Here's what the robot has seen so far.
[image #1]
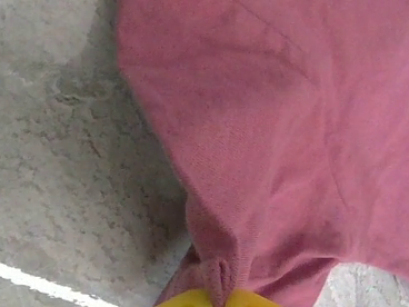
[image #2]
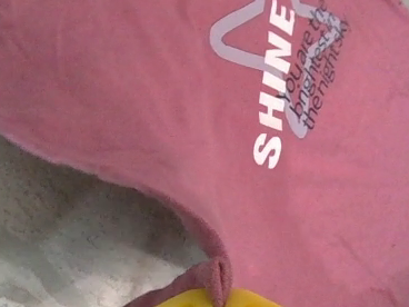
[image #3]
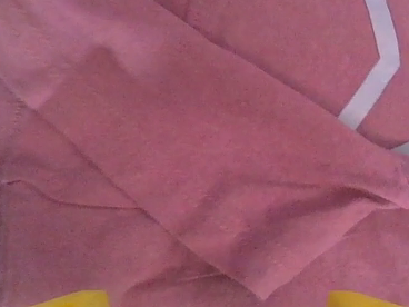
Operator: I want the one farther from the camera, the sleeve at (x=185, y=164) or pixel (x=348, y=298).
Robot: The more distant is the sleeve at (x=185, y=164).
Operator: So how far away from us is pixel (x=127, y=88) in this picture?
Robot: I'd estimate 18.0 centimetres.
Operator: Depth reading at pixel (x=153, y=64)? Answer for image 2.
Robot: Depth: 27.9 centimetres.
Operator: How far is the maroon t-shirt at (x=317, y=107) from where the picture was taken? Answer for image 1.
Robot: Looks like 18.5 centimetres.
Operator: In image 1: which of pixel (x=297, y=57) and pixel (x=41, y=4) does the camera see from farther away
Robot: The farther one is pixel (x=297, y=57).
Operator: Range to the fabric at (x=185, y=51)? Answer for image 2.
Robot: Approximately 30.3 centimetres.
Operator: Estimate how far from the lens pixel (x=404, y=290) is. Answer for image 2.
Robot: Pixel (x=404, y=290) sits about 55.0 centimetres away.
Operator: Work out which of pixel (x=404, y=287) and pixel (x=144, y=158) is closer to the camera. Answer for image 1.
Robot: Should be pixel (x=144, y=158).
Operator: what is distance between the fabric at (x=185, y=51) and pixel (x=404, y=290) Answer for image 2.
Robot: I get 44.0 centimetres.
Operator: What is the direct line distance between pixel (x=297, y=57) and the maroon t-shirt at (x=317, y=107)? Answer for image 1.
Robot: ~2.5 centimetres
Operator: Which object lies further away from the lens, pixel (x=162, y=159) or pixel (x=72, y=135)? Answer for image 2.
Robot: Pixel (x=162, y=159) is more distant.
